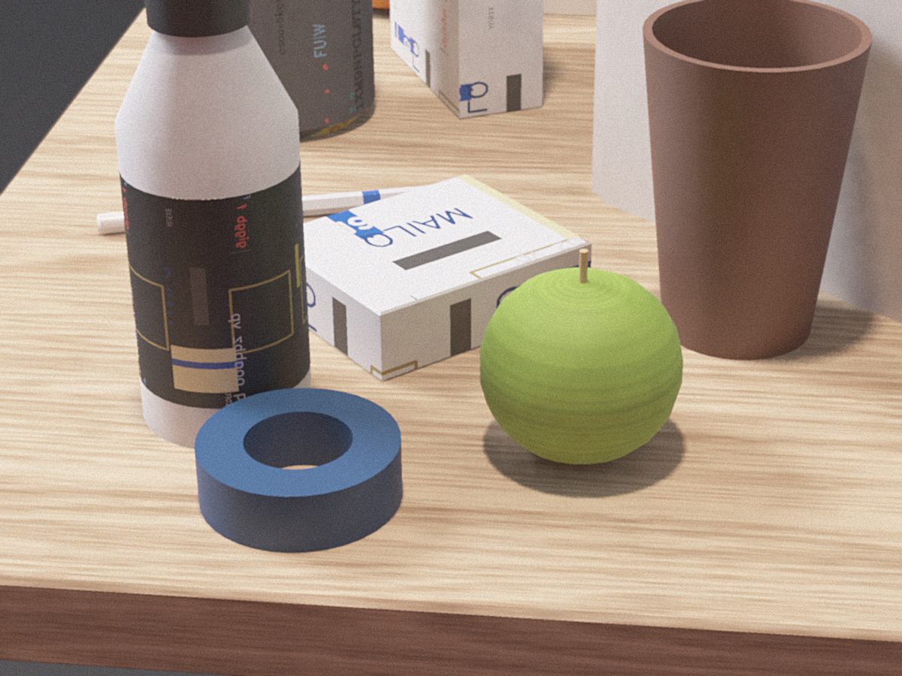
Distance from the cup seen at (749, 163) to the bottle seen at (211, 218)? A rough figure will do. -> My estimate is 17 centimeters.
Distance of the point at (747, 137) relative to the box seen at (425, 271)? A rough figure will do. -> Best guess: 12 centimeters.
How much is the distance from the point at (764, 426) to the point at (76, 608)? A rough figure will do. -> Best guess: 22 centimeters.
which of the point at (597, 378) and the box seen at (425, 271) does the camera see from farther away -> My answer is the box seen at (425, 271).
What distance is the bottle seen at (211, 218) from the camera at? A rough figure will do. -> I'd say 56 centimeters.
